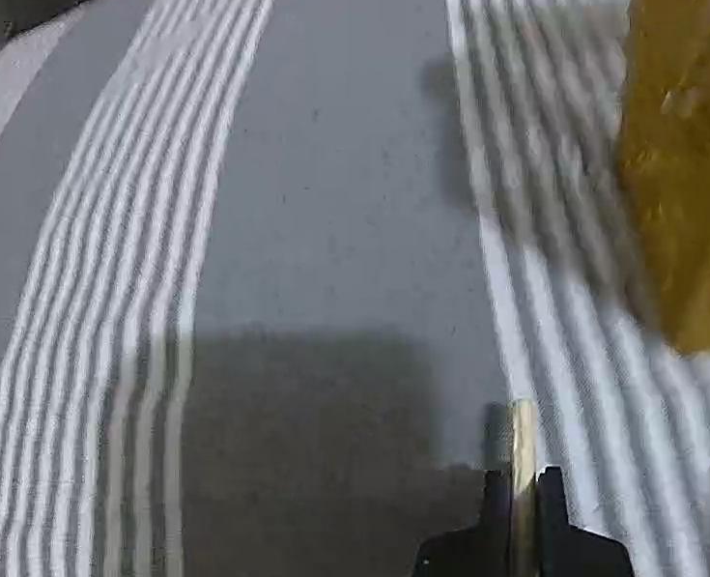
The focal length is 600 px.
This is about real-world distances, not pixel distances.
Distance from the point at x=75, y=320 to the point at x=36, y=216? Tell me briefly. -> Somewhere around 7.7 cm.
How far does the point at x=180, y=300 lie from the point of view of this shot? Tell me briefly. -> 18.9 cm from the camera.
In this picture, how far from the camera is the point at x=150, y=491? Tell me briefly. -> That's 15.4 cm.
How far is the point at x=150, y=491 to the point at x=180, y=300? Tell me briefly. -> It comes to 6.2 cm.
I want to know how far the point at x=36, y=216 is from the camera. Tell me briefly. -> About 24.3 cm.
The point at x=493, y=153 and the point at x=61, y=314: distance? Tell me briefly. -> It comes to 16.4 cm.
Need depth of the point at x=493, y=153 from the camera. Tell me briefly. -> I'd say 19.1 cm.
